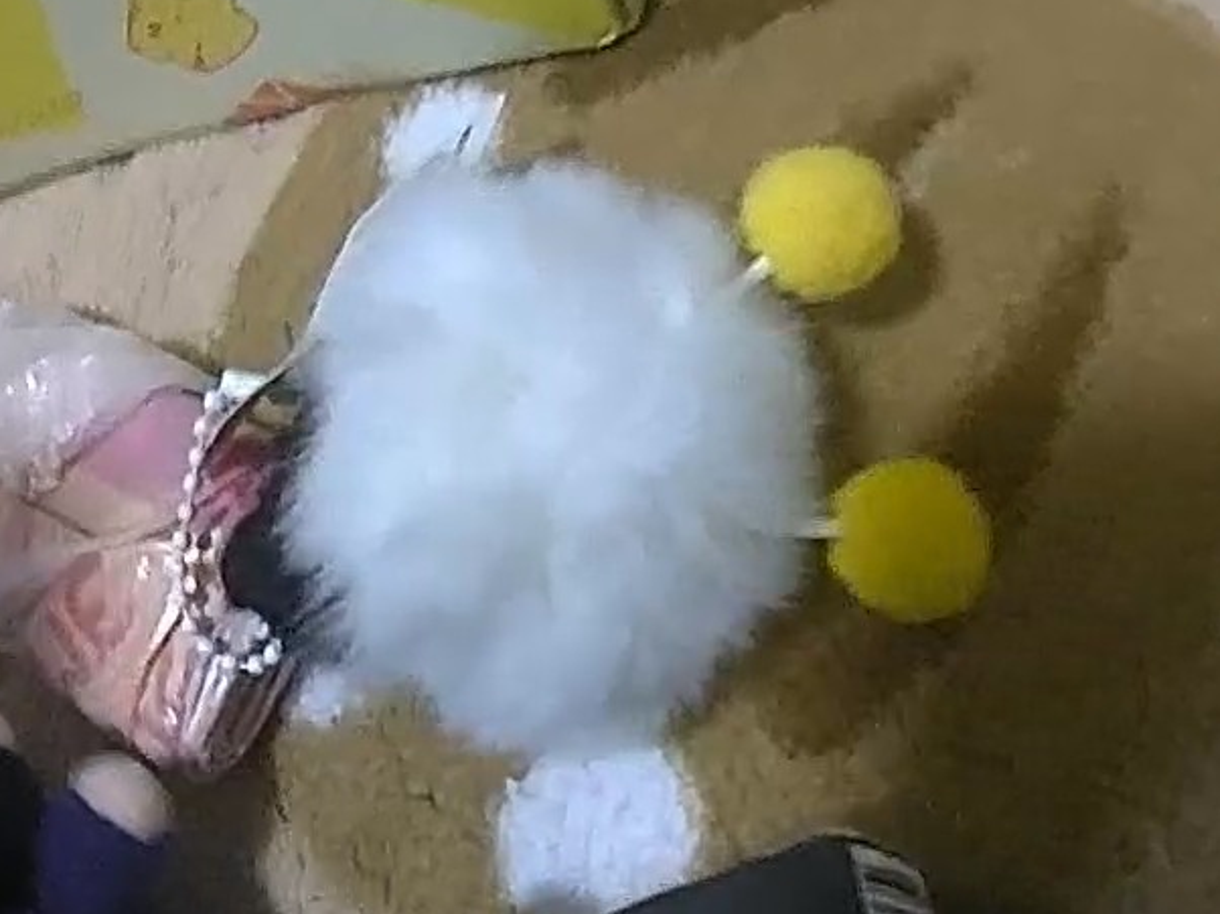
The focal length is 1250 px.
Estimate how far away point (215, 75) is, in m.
0.174
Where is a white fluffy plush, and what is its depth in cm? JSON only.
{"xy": [554, 491], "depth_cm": 10.5}
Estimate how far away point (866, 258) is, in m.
0.125
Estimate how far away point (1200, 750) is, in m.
0.114
